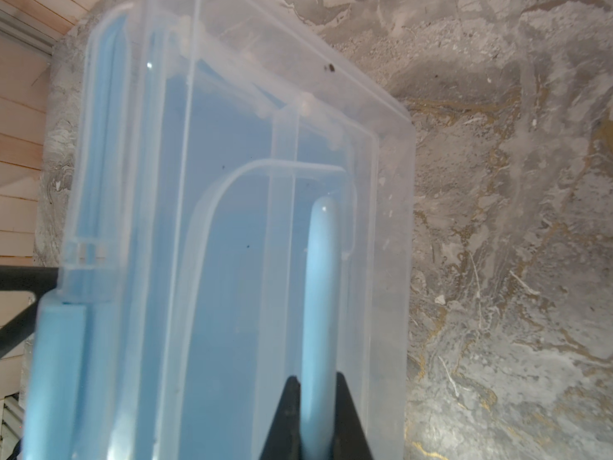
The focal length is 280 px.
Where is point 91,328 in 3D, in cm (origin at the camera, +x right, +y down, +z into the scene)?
(-7.0, 3.0, 9.1)

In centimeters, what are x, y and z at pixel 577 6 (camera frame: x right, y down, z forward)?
(15.3, -11.8, 15.8)

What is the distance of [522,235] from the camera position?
16.1 centimetres

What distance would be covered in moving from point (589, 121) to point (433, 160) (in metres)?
0.078

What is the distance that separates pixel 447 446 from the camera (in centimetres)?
17.0

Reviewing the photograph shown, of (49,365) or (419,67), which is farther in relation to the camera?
(419,67)

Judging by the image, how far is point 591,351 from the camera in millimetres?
142

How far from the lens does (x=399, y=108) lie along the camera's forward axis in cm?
20.5

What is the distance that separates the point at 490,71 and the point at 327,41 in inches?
5.18

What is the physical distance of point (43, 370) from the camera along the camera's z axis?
87 mm

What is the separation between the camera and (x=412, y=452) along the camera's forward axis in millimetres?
180

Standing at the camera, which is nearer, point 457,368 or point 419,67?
point 457,368

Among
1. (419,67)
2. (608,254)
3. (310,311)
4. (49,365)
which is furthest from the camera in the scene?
(419,67)

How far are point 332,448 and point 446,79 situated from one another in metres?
0.210

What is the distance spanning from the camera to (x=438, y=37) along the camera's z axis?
0.195 m

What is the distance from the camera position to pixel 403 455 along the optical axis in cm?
18.3

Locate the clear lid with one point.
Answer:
(384, 204)

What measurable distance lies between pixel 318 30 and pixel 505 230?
21.5cm
